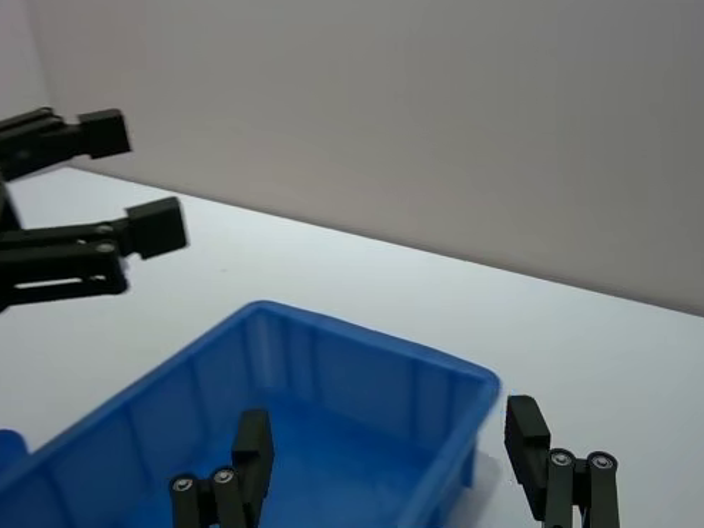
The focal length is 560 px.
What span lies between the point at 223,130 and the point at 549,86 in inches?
14.86

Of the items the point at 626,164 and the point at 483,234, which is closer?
the point at 626,164

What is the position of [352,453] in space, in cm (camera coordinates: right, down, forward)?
(0.1, 12.0, 35.1)

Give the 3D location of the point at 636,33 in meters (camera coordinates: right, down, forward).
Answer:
(0.218, -0.177, 0.422)

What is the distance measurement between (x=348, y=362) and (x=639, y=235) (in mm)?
298

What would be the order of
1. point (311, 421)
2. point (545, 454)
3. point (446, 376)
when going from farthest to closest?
point (311, 421)
point (446, 376)
point (545, 454)

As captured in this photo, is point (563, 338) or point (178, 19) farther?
point (178, 19)

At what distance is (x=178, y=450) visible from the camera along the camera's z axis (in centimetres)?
33.6

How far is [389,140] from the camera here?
0.57m

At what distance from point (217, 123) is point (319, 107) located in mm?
149

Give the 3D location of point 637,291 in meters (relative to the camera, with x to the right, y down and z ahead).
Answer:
(0.261, 0.025, 0.502)

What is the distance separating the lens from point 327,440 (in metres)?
0.36

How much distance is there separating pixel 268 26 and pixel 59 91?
0.39 m

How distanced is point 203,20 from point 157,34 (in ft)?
0.25

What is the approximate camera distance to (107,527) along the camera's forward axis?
30.2cm

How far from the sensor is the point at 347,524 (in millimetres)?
307

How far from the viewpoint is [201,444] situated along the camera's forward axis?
13.83 inches

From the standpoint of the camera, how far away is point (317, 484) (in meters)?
0.33

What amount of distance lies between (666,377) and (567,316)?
0.310 feet

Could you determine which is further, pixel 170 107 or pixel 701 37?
pixel 170 107

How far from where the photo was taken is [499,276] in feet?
1.77

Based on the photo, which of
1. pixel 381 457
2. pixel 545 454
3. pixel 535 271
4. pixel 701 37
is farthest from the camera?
pixel 535 271

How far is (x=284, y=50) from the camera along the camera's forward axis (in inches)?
22.91
